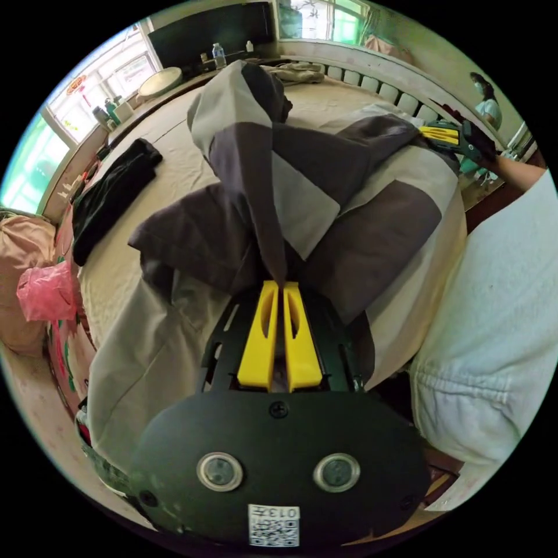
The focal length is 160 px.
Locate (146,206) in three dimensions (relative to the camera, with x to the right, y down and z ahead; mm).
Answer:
(-280, -156, 244)

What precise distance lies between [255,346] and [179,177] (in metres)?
0.359

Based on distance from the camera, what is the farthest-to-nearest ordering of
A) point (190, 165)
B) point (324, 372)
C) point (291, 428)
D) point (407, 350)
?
point (190, 165) > point (407, 350) > point (324, 372) > point (291, 428)

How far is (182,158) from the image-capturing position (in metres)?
0.264

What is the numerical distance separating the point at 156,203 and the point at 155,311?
237 mm

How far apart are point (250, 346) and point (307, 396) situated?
35 mm

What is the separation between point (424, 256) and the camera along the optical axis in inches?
6.39

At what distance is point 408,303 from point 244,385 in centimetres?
19.1

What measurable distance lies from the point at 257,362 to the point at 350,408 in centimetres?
4.2

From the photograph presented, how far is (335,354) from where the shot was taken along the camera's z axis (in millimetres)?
71

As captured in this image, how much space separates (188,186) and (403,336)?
42.7cm

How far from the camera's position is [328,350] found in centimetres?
7.3

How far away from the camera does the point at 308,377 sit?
0.203 feet

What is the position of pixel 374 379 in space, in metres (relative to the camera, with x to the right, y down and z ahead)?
(0.125, 0.132, 0.178)

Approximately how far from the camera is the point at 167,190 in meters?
0.247

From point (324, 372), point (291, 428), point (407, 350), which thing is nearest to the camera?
point (291, 428)

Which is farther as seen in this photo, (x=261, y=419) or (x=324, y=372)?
(x=324, y=372)

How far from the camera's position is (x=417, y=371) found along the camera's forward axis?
153 millimetres

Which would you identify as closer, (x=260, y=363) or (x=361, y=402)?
(x=361, y=402)

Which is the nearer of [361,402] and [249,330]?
[361,402]

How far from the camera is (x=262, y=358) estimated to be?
6.9cm

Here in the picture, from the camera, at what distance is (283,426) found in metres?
0.040

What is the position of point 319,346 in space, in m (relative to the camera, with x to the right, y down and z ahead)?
(0.018, 0.031, 0.075)
